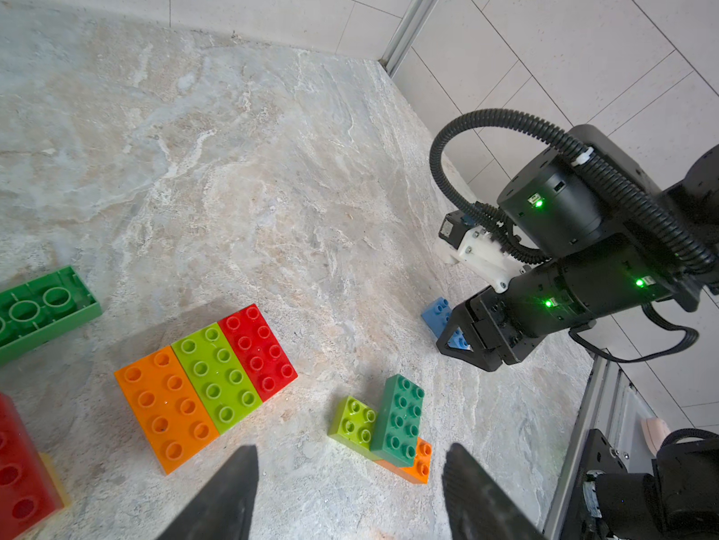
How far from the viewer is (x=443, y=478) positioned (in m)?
0.092

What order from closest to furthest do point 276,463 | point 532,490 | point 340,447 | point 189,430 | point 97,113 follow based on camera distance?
point 189,430 → point 276,463 → point 340,447 → point 97,113 → point 532,490

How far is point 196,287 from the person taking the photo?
0.826ft

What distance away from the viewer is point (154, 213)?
0.262 metres

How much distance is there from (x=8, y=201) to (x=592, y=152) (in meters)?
0.393

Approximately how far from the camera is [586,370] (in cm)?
52.0

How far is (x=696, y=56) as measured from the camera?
45.3cm

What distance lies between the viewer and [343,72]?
55.8cm

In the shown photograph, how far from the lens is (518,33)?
564 millimetres

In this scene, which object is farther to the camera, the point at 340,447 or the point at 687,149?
the point at 687,149

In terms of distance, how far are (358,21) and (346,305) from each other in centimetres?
55.0

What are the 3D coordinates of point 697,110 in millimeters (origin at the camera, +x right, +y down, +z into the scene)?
(495, -218, 466)

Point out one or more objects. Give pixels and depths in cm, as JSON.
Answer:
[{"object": "upturned green brick", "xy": [16, 318], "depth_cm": 17.5}]

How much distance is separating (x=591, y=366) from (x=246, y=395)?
0.598 metres

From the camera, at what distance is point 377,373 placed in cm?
30.2

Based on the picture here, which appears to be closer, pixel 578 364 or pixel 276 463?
pixel 276 463

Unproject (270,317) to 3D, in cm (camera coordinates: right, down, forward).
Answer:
(-8.2, 4.2, 27.3)

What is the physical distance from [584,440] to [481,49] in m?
0.650
